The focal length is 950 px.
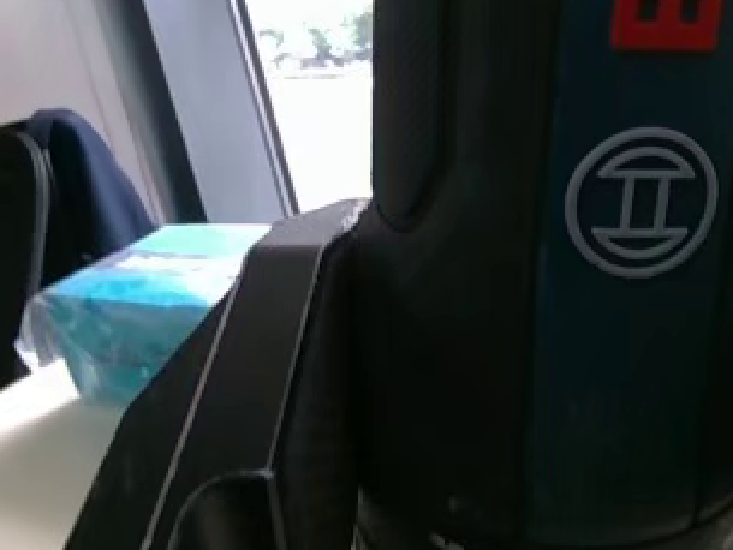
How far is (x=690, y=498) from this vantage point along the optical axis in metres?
0.077

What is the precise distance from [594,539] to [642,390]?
0.014 m

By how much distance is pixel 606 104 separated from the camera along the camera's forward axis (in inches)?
2.49

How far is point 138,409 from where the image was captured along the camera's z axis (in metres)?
0.067

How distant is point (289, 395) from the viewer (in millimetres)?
66

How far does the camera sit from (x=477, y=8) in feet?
0.211

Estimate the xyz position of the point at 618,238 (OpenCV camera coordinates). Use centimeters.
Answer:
(1.8, -0.3, 6.7)

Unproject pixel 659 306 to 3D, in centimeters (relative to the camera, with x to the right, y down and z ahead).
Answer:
(2.2, 0.2, 7.0)

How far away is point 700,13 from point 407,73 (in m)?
0.022

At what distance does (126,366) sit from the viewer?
735mm

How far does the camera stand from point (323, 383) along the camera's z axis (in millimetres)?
72

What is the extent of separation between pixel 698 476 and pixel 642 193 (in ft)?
0.085

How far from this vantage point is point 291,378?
0.219ft

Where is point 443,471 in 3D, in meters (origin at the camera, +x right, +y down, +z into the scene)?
(0.007, 0.016, 0.079)

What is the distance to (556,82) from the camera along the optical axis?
6.3 centimetres
